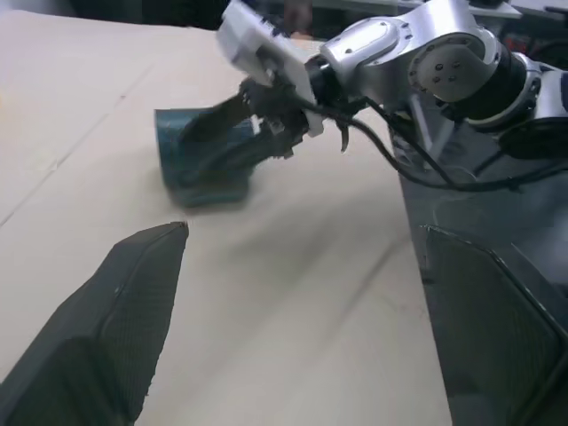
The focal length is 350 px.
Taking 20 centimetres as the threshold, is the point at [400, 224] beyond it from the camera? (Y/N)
Y.
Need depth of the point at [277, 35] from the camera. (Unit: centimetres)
24
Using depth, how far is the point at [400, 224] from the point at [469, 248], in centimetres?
28
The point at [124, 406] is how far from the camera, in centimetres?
7
